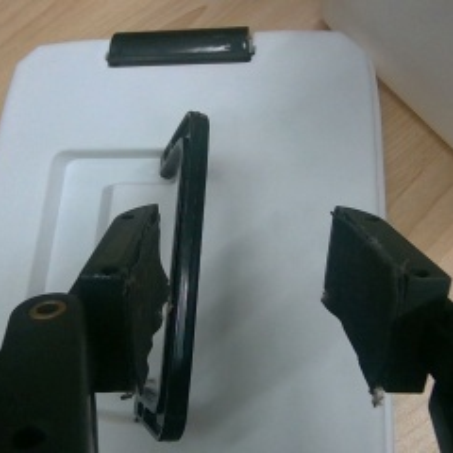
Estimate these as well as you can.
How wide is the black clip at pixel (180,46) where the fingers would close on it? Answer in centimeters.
Around 1.6 cm across.
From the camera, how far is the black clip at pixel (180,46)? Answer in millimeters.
It's 190 mm away.
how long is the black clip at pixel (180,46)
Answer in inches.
2.7 in.
